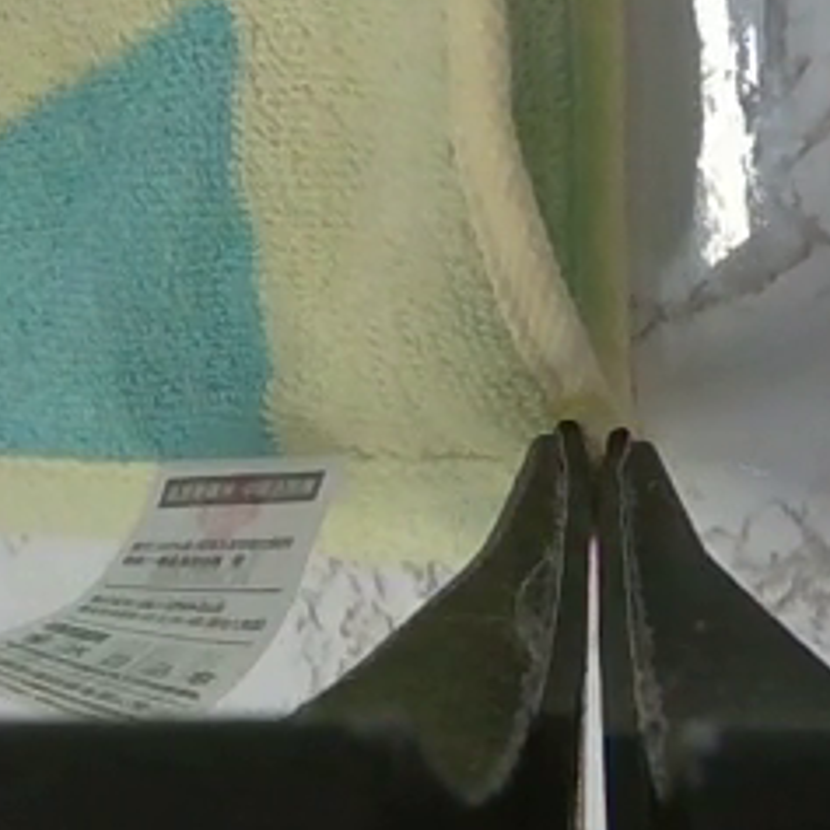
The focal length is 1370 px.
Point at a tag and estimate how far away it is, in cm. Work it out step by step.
Location: (197, 586)
Endpoints: (119, 554), (223, 695)
Apparent size = sqrt((223 - 119)^2 + (695 - 554)^2) = 175 px
Physical size: about 2.6 cm
Distance from the camera = focal length * physical size / apparent size = 1370 * 2.6 / 175 = 20.4 cm
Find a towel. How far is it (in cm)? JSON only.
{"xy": [36, 68], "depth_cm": 16.8}
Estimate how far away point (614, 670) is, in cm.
8.8
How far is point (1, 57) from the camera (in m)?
0.17
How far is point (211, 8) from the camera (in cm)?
15.5
